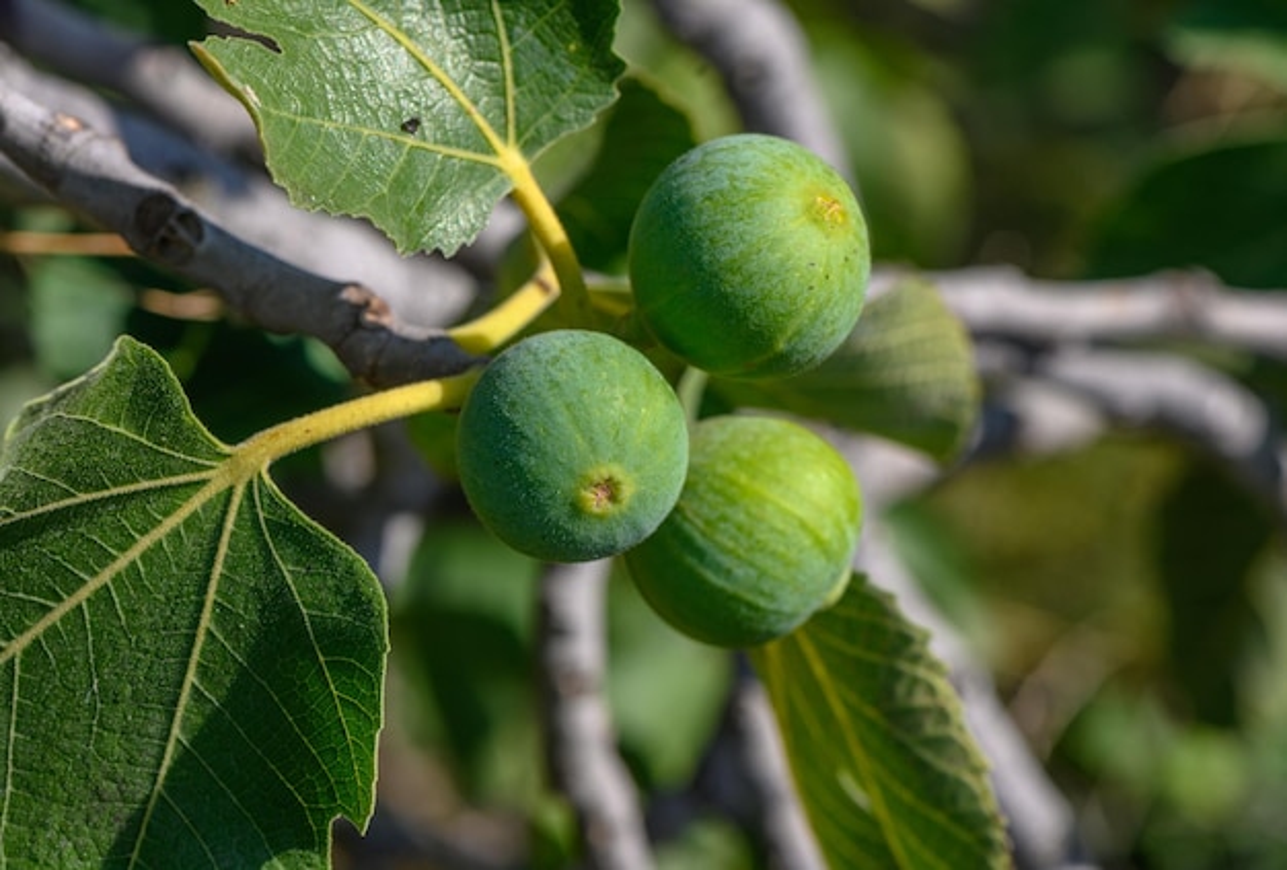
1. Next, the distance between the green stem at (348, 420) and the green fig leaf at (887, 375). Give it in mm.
146 millimeters
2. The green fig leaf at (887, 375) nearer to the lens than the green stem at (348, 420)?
No
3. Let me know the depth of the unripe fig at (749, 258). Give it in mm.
333 millimeters
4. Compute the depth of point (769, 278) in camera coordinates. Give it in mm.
334 millimeters
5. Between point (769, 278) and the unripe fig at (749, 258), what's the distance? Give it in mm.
4 millimeters
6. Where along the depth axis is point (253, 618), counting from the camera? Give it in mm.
340 millimeters
